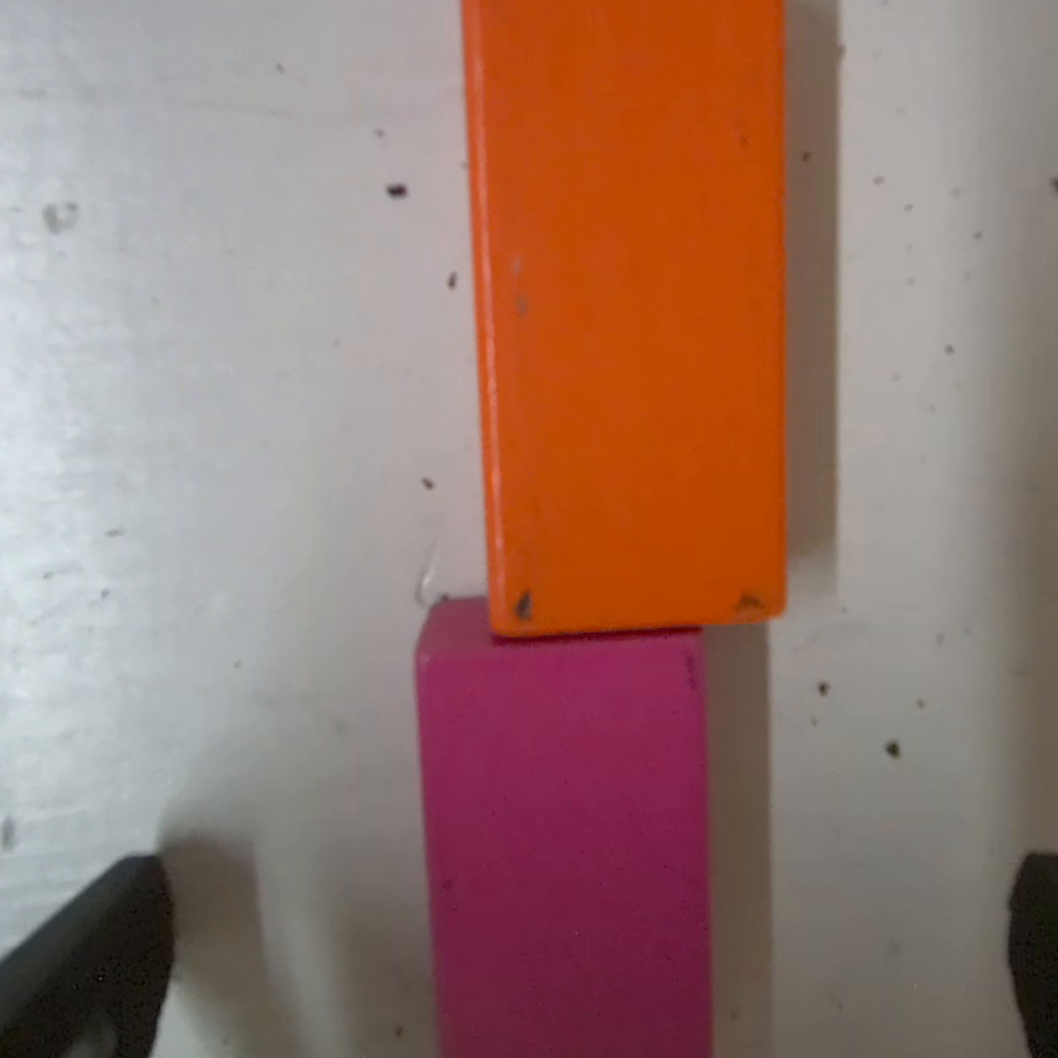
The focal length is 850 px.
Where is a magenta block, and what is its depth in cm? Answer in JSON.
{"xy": [566, 907], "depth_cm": 8.8}
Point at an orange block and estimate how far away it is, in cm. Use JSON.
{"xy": [626, 275], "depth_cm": 8.0}
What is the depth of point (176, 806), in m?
0.10
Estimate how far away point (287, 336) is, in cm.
9.1
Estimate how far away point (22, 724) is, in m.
0.09
